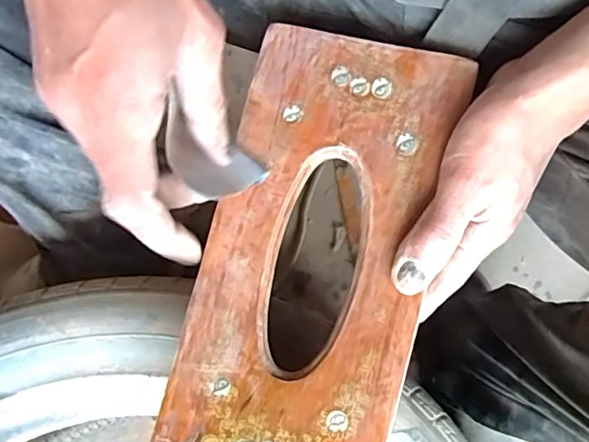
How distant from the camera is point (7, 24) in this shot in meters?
0.419

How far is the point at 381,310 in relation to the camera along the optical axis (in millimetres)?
281

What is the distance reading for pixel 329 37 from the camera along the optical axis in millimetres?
315

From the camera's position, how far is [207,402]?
0.289 meters

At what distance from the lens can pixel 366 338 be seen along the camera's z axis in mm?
281

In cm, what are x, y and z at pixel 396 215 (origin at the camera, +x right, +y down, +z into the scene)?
(5.6, -0.3, 28.9)

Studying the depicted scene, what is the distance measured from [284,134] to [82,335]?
0.216 metres

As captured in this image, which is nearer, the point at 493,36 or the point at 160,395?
the point at 493,36

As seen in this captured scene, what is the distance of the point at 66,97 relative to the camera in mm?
232

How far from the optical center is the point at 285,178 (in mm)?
303

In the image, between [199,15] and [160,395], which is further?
[160,395]

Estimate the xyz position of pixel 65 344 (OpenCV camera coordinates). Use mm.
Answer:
(-160, 89, 400)

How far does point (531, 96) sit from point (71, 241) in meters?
0.401

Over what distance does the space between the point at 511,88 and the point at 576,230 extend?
88 millimetres

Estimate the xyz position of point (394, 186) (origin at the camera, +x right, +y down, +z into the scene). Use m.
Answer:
(0.055, -0.018, 0.291)

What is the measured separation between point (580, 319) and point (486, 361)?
109 mm

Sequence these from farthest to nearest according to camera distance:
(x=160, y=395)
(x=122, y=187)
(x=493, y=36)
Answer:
(x=160, y=395) > (x=493, y=36) > (x=122, y=187)

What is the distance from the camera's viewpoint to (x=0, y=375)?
0.398 metres

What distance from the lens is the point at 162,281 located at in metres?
0.424

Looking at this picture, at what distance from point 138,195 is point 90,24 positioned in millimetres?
67

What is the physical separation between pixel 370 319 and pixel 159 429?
126mm

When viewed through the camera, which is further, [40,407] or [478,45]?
[40,407]

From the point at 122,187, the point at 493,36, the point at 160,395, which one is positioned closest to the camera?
the point at 122,187
